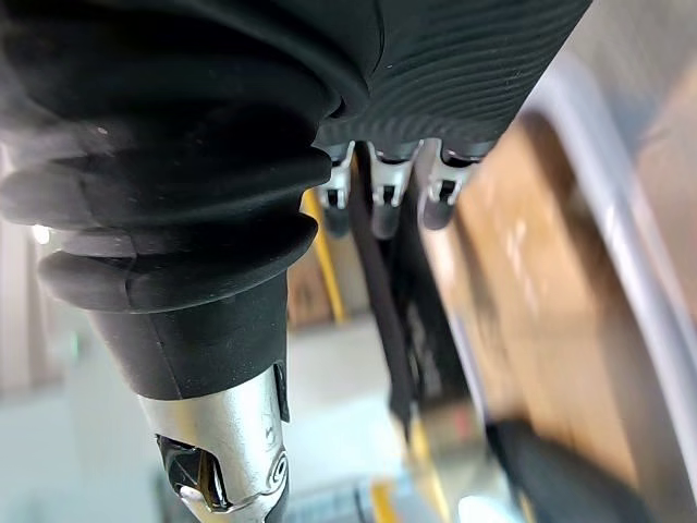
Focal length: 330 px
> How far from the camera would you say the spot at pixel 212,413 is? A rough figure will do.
The camera is 7 centimeters from the spot at pixel 212,413.
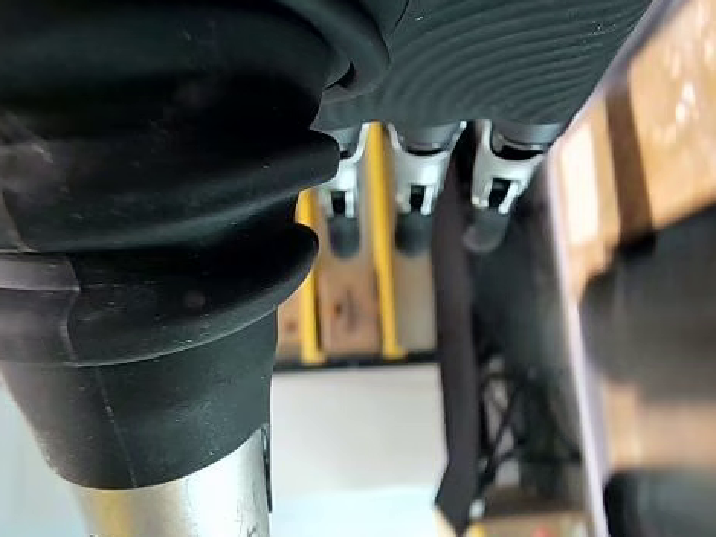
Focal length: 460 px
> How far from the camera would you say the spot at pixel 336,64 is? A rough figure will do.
The camera is 6 centimeters from the spot at pixel 336,64.
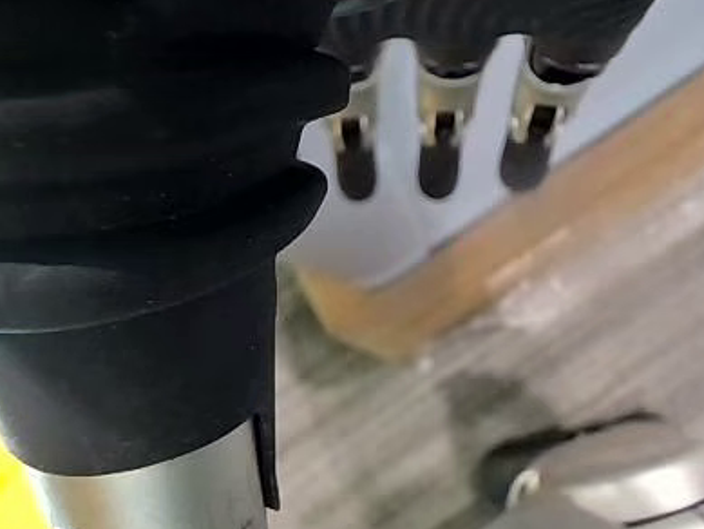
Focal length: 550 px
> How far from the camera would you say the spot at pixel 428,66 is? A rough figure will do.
The camera is 12 centimeters from the spot at pixel 428,66.
